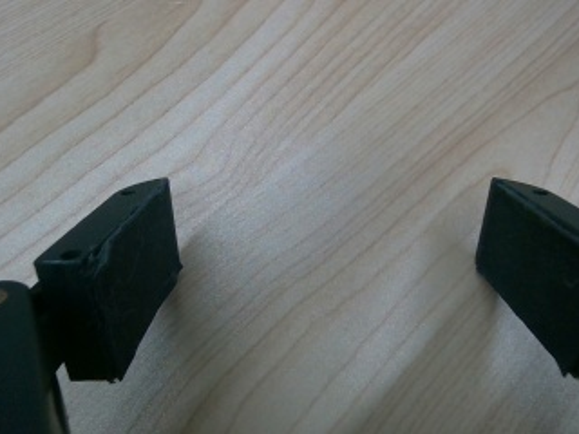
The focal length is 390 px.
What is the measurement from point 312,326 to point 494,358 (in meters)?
0.047

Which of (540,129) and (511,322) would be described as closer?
(511,322)

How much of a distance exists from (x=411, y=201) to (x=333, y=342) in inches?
1.83

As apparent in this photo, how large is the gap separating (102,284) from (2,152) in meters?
0.087

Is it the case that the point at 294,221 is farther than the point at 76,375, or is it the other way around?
the point at 294,221

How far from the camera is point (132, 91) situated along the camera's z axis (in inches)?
5.21

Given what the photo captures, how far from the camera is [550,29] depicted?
0.141m

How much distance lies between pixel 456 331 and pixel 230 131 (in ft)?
0.288

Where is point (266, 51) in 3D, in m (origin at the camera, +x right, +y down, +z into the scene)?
(-0.008, -0.058, 0.138)

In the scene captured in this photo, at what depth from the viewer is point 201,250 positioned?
4.32 inches

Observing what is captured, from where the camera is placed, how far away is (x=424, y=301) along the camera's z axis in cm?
10.3

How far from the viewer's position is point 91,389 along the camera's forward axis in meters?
0.096

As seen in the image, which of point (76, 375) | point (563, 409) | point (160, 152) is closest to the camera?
point (76, 375)

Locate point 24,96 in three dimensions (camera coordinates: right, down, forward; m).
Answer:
(-0.087, -0.040, 0.132)

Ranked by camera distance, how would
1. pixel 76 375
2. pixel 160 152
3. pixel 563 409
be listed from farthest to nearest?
pixel 160 152 → pixel 563 409 → pixel 76 375

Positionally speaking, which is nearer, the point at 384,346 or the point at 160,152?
the point at 384,346

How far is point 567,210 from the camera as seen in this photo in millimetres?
73

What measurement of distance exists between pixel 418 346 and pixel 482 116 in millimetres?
78

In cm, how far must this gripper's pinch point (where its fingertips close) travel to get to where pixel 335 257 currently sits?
1.6

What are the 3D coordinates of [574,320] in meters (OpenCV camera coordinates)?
(0.050, 0.018, 0.066)

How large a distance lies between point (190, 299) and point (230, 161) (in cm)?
4.3

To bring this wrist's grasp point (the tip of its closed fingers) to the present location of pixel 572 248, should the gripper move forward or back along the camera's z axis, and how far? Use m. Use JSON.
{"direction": "back", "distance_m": 0.042}

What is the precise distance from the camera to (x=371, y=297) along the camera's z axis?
103mm

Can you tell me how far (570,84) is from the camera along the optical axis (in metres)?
0.131

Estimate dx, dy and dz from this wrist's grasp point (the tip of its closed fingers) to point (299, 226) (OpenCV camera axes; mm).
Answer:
(-6, 7, 4)

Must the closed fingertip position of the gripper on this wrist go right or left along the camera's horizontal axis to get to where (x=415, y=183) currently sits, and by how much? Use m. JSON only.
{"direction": "right", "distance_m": 0.029}

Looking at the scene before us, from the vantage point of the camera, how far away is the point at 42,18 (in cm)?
14.6
